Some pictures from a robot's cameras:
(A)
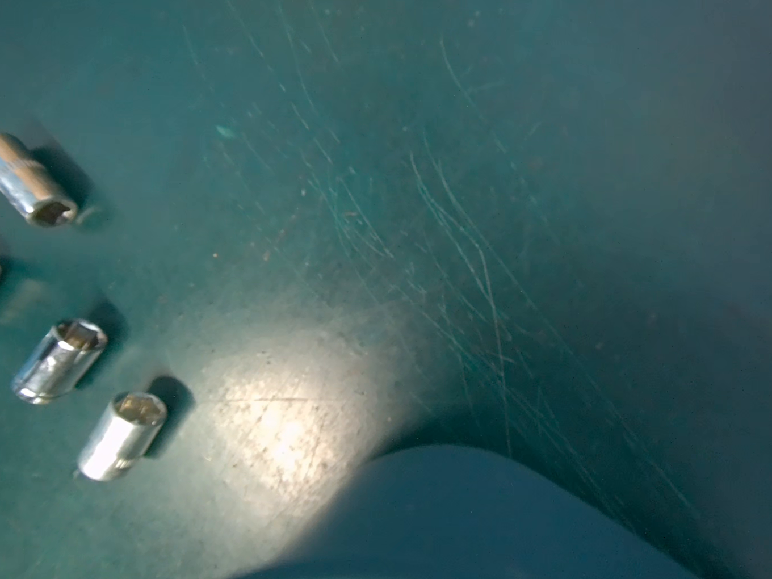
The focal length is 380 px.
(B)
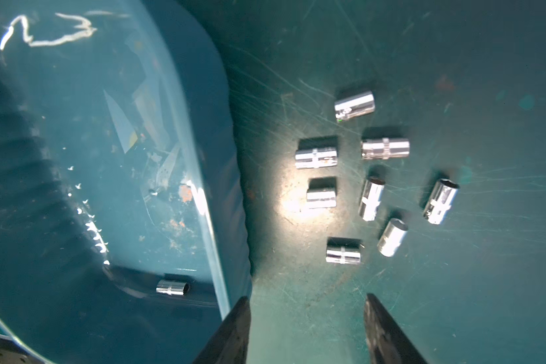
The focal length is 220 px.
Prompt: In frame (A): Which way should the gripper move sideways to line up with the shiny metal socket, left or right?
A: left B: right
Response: A

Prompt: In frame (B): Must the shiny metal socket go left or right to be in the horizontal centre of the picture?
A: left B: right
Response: A

